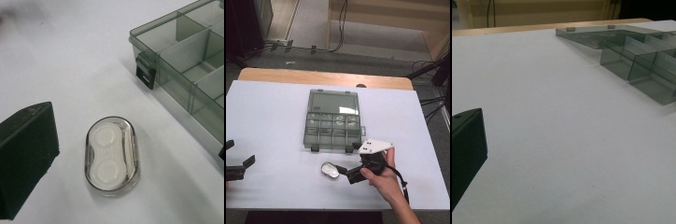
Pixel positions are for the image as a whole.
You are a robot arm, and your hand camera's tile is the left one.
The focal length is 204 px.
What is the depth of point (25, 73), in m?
0.248
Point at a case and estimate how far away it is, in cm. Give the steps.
Location: (111, 155)
Endpoints: (85, 156), (138, 156)
Apparent span = 138 - 85 = 53 px
True span: about 4.1 cm
Distance = focal length * true span / apparent span = 204 * 4.1 / 53 = 15.8 cm
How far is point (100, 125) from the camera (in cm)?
16.9
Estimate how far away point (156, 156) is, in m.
0.169
